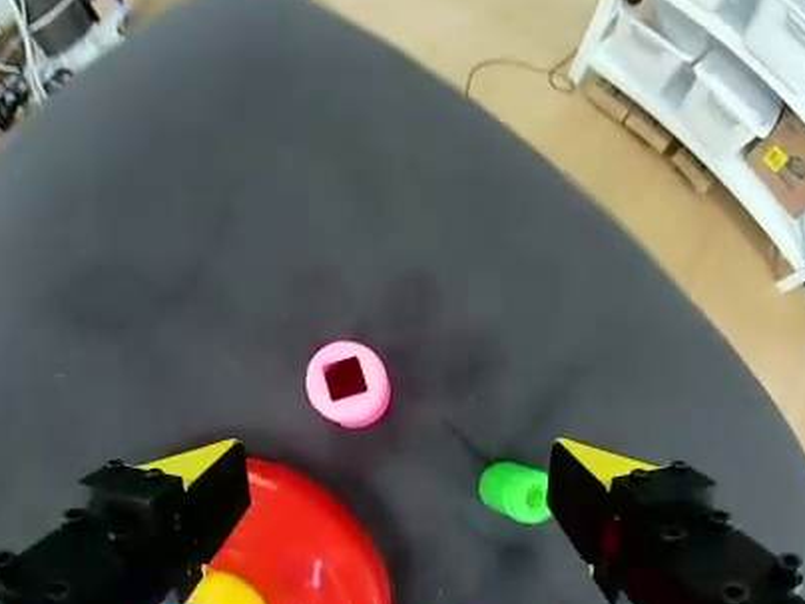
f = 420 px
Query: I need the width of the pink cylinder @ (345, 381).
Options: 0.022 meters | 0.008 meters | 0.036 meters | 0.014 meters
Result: 0.036 meters
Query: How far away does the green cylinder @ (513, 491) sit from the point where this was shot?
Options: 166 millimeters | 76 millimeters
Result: 166 millimeters
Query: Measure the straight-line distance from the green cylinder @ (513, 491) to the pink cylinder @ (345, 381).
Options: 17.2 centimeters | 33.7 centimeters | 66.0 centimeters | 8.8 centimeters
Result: 8.8 centimeters
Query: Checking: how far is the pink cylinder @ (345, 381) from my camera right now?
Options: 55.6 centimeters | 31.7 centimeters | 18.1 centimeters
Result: 18.1 centimeters
